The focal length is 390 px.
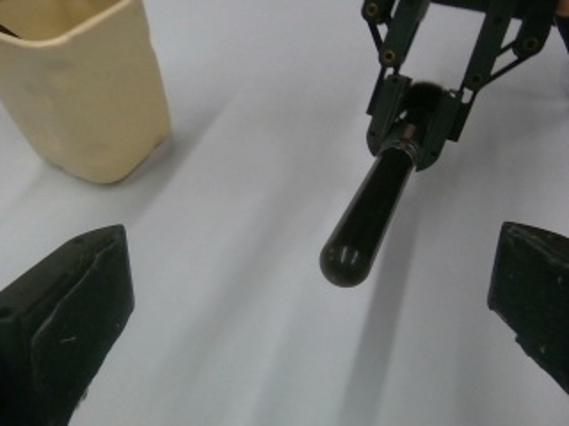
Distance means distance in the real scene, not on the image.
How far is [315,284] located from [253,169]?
103mm

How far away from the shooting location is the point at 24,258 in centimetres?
23.4

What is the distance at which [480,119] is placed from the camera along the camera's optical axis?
334mm

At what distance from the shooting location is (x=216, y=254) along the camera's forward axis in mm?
242

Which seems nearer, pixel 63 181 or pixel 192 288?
pixel 192 288

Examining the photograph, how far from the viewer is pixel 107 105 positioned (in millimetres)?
228

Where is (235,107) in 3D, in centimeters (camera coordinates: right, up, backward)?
(-4.3, 9.2, -33.3)

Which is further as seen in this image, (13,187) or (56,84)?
(13,187)

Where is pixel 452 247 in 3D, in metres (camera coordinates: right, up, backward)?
(0.108, -0.022, -0.252)

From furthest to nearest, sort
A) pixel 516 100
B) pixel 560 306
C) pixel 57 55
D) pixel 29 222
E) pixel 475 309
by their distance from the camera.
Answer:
pixel 516 100 → pixel 29 222 → pixel 475 309 → pixel 57 55 → pixel 560 306

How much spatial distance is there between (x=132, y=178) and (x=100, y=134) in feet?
0.16

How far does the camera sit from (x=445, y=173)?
0.964 ft

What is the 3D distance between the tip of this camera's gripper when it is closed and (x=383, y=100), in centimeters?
10.9

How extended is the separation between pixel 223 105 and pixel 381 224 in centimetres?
23.8

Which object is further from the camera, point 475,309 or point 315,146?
point 315,146

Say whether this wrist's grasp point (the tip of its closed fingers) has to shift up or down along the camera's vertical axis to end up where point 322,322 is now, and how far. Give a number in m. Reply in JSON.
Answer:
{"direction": "down", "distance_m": 0.054}

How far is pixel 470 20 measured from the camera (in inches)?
17.46

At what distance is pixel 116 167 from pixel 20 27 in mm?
103

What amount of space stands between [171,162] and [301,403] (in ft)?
0.62

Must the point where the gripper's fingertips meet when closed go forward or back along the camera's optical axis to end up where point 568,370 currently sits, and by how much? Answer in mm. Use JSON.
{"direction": "back", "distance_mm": 41}

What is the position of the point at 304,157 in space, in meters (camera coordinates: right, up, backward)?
(0.015, 0.043, -0.298)

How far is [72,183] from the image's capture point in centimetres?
27.3

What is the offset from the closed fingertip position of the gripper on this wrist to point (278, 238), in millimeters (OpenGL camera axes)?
(-10, -9, -138)

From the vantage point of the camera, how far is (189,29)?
1.358ft

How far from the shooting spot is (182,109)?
1.079ft

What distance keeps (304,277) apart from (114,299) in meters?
0.16

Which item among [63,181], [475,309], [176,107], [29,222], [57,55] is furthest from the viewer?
[176,107]
